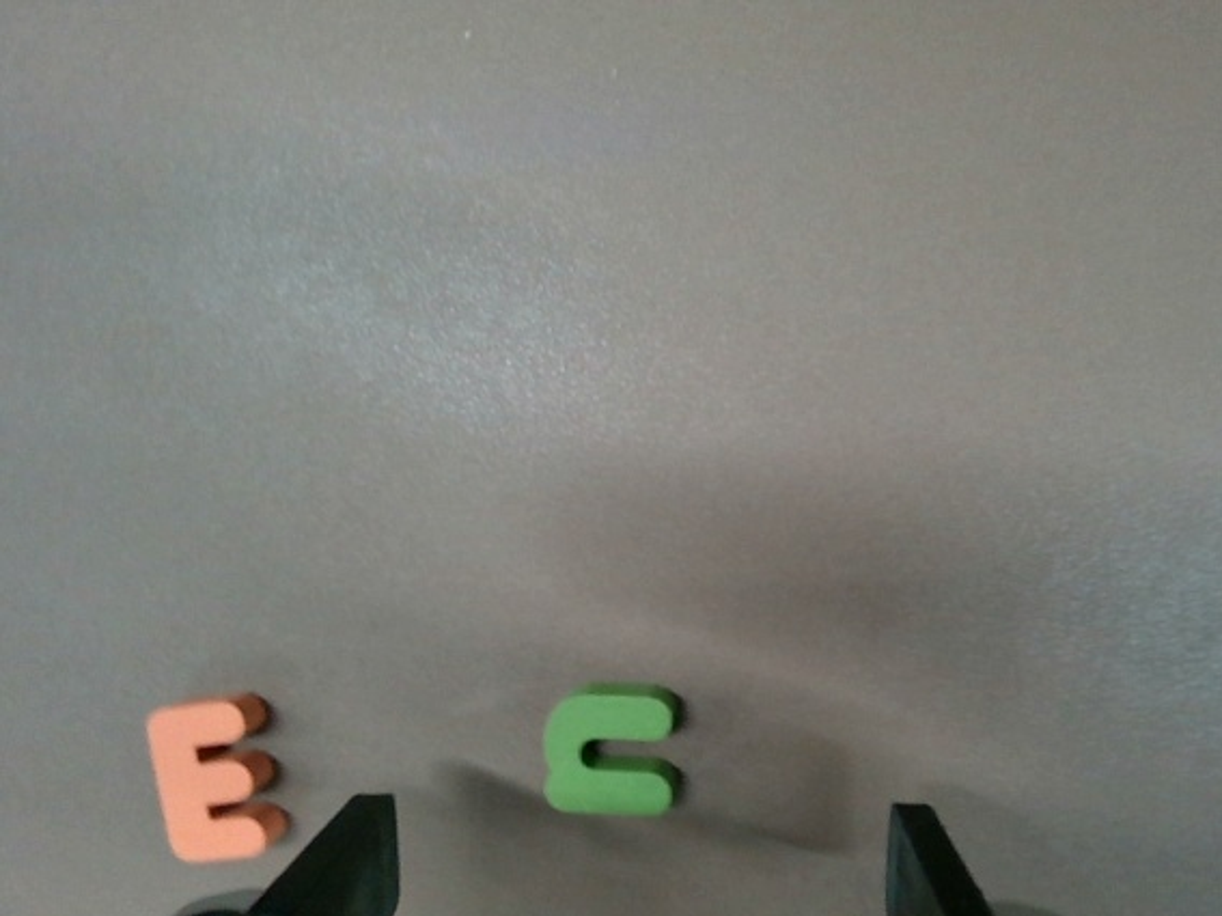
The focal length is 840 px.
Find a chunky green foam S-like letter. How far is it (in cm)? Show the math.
Position in the image: (587, 781)
Edges: (611, 812), (615, 683)
Size in the image = √((615 - 611)² + (812 - 683)²) = 129 px
Actual size ≈ 2.4 cm
Distance from the camera = focal length × actual size / size in the image = 840 × 2.4 / 129 = 15.6 cm
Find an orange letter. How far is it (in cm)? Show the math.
Position in the image: (203, 776)
Edges: (203, 701), (232, 858)
Size in the image = √((232 - 203)² + (858 - 701)²) = 160 px
Actual size ≈ 3.2 cm
Distance from the camera = focal length × actual size / size in the image = 840 × 3.2 / 160 = 16.8 cm
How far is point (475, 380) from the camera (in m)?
0.157
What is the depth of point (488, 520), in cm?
16.0
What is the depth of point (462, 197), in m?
0.154
